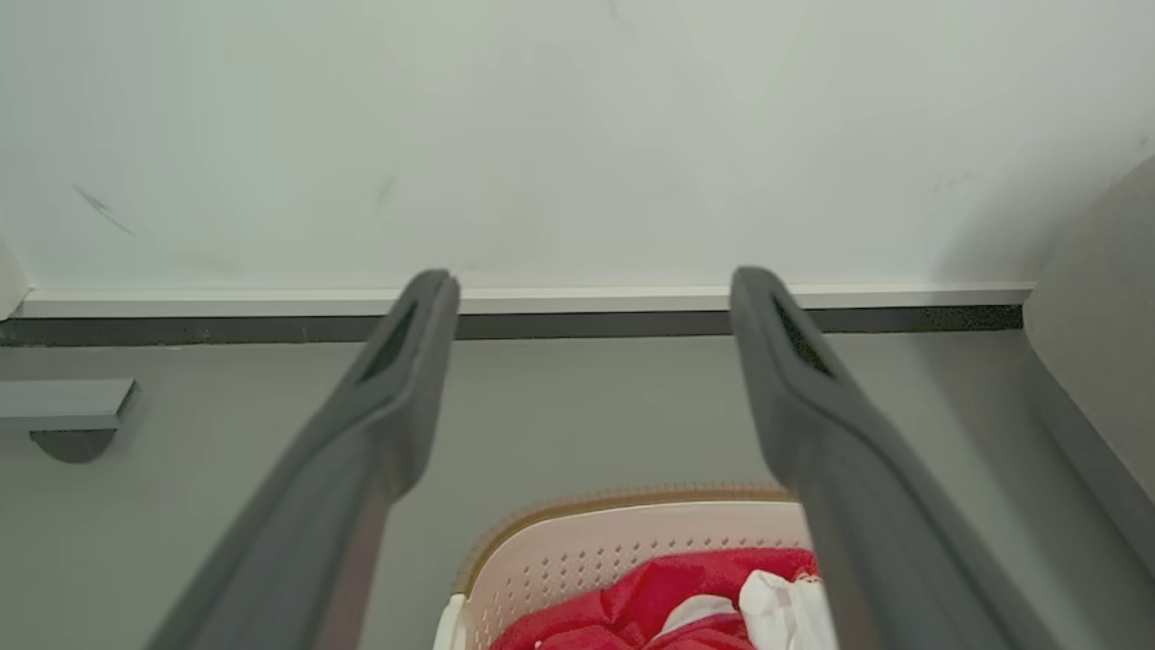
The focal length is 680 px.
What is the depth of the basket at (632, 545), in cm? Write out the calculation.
Actual span ≈ 22.2 cm
Edge pixels: (435, 637), (759, 487)
Span in the image = sqrt((759 - 435)^2 + (637 - 487)^2) = 357 px
Depth = focal length * actual span / span in the image = 680 * 22.2 / 357 = 42.3 cm
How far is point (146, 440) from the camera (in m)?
0.620
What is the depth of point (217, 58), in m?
0.549
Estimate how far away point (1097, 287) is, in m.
0.560
